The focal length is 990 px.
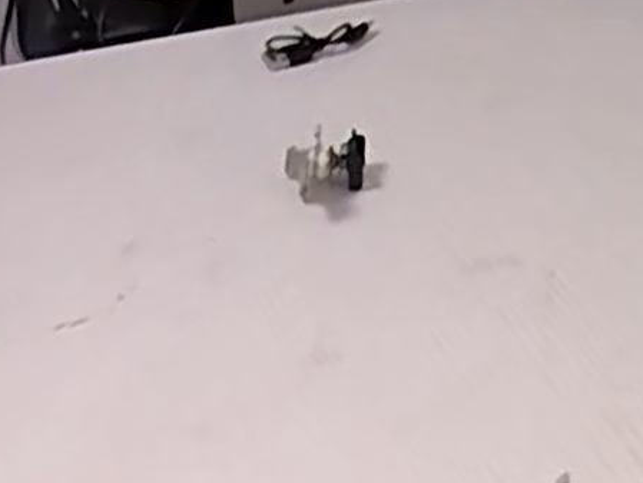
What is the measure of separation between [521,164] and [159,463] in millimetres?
231

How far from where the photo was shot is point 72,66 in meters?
0.56

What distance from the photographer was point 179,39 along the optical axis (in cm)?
58.4

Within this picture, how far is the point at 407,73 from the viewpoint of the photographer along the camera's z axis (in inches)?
21.12

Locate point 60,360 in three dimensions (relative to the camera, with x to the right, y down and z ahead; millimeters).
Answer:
(-94, 43, 352)

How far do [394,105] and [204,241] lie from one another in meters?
0.15

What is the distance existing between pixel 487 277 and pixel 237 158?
0.440 ft

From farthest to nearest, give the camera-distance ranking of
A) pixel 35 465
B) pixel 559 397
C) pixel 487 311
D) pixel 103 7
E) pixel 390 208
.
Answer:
pixel 103 7
pixel 390 208
pixel 487 311
pixel 559 397
pixel 35 465

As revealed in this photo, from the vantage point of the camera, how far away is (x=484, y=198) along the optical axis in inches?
17.56

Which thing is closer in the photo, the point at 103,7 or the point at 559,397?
the point at 559,397

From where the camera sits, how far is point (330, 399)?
1.129ft

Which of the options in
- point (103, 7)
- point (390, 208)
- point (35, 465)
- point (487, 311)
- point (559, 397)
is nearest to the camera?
point (35, 465)

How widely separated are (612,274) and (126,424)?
199mm

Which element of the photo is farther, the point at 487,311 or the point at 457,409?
the point at 487,311

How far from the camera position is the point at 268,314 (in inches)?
14.87

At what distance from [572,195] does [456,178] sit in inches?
1.97

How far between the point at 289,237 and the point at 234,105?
0.373 ft

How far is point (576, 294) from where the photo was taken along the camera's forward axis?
1.294 ft

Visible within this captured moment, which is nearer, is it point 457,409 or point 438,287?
point 457,409

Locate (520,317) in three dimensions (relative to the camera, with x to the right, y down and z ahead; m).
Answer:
(0.074, 0.028, 0.380)

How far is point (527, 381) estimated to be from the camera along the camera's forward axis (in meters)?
0.35

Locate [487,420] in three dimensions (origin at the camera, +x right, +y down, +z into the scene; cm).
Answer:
(5.5, 5.9, 33.8)

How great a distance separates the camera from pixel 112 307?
38.3 cm
